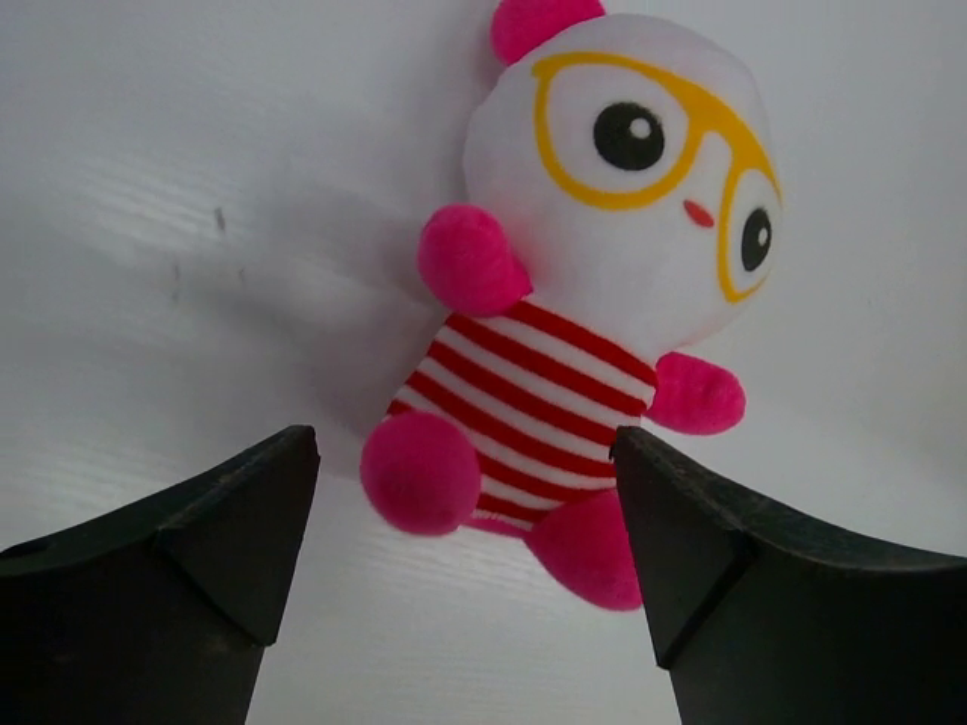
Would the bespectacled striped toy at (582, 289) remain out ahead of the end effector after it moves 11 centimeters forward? No.
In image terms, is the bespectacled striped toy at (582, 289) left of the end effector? No.
